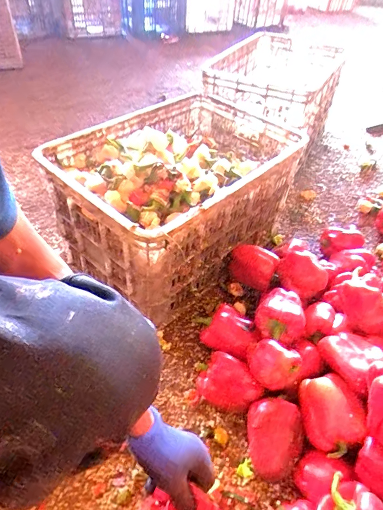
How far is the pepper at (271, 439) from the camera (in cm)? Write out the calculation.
Edges: (275, 397), (275, 481)
Real size ≈ 13.9 cm
Size in the image = 481 − 397 = 84 px
Focal length ≈ 360 px
Depth = focal length × real size ÷ size in the image = 360 × 13.9 ÷ 84 = 59.6 cm
